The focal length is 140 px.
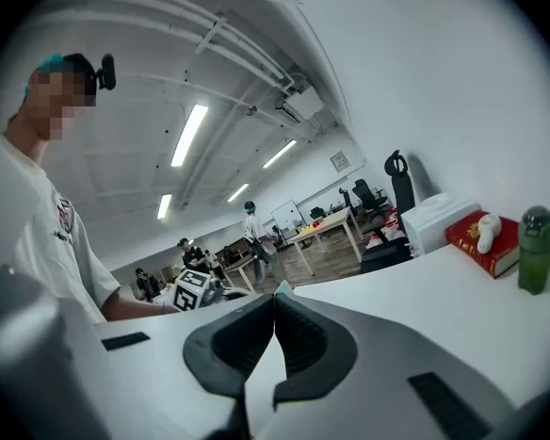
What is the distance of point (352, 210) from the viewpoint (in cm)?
373.9

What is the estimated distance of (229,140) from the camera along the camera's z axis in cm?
321.5

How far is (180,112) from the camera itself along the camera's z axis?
1.980 meters

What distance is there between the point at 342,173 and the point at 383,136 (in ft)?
11.319

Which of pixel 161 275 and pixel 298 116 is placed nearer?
pixel 298 116

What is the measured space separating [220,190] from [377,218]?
18.114 feet

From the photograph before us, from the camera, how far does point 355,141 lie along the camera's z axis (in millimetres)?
3442

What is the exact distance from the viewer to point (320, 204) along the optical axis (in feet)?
16.227

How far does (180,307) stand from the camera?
0.829ft

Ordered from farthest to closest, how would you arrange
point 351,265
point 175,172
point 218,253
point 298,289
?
point 218,253 > point 175,172 > point 351,265 > point 298,289

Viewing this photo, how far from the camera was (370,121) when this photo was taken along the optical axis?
1.190m

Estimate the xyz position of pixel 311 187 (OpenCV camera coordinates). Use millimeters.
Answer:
(1289, -1180, 4937)

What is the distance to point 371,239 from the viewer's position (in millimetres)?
1446

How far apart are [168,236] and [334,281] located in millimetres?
5369

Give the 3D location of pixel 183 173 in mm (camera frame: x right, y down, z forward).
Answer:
(-2577, -1315, 3526)

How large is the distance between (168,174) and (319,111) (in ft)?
14.269

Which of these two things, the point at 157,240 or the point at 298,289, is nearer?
the point at 298,289
